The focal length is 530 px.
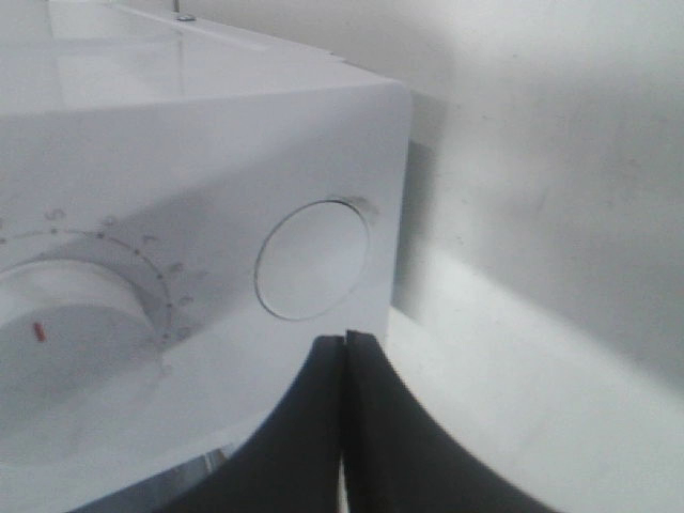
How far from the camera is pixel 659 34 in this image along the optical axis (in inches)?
3.99

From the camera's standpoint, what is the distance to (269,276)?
13.5 centimetres

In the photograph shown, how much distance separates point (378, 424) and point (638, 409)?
76 mm

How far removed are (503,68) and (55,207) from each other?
0.106 meters

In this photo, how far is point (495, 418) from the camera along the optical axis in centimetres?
16.3

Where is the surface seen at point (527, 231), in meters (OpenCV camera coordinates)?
(0.048, -0.001, 0.138)

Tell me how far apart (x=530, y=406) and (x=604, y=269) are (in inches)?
1.95

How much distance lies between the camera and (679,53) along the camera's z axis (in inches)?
3.91

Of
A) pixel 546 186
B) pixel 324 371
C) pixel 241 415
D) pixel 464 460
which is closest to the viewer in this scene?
pixel 464 460

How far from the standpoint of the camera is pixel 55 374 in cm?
9.8

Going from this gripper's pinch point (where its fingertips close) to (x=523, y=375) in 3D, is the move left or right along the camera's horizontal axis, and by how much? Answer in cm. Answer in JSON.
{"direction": "right", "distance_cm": 5.0}

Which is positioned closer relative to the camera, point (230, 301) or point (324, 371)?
point (324, 371)

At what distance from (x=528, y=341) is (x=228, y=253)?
3.30 inches

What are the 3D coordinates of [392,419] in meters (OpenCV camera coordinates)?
(0.008, 0.028, 0.081)

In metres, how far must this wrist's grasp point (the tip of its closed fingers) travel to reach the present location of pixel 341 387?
0.026

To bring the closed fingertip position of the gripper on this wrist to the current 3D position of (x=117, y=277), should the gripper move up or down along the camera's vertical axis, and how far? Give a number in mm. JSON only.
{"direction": "up", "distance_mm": 23}

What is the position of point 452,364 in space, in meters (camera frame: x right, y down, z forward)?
(0.036, 0.042, 0.175)

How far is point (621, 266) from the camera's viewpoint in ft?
0.388

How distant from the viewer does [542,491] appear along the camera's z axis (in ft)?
0.504

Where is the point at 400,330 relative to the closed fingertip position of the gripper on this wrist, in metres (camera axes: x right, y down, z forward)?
(0.021, 0.004, 0.076)

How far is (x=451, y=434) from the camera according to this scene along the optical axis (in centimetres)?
18.3

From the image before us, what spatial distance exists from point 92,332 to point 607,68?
114 mm

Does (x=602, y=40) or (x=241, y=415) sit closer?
(x=602, y=40)

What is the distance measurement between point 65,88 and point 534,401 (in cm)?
14.0

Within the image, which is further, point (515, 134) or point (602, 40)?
point (515, 134)

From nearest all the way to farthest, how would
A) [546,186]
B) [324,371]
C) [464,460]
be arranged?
[464,460] → [324,371] → [546,186]

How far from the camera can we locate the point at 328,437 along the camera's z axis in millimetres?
77
